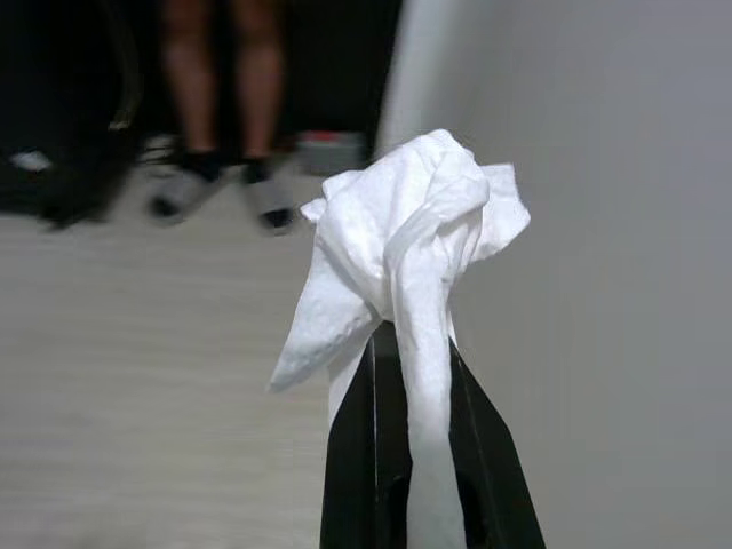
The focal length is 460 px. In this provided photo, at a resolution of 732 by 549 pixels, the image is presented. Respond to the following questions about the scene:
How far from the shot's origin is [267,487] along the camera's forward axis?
0.797m

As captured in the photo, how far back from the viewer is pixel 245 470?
31.86 inches

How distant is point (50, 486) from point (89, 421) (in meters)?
0.116

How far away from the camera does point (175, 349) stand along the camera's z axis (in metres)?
0.920

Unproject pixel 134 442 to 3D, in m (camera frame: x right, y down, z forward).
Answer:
(-0.413, 0.297, 0.827)

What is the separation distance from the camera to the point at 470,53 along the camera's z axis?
37.54 inches

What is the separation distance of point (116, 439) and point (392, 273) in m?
0.916

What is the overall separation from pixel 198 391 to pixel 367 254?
0.865 metres

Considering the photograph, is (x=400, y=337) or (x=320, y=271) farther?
(x=320, y=271)

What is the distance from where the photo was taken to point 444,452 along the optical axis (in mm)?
68

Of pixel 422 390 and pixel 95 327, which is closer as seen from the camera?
pixel 422 390

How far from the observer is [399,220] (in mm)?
103

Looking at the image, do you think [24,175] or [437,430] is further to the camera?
[24,175]

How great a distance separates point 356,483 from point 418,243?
1.73 inches

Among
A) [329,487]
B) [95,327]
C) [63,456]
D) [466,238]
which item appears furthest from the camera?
[95,327]

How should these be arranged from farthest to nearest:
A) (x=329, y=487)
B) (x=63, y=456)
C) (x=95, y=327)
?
(x=95, y=327)
(x=63, y=456)
(x=329, y=487)

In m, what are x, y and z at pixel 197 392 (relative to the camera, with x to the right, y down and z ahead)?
(-0.317, 0.221, 0.874)

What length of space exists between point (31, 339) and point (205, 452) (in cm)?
42.3

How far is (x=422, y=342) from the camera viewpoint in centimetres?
7.4

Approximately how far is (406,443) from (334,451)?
0.011m

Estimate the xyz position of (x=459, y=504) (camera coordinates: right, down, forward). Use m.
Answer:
(0.014, 0.033, 0.066)

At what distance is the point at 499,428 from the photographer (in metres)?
0.070

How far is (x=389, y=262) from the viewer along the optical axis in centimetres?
9.2
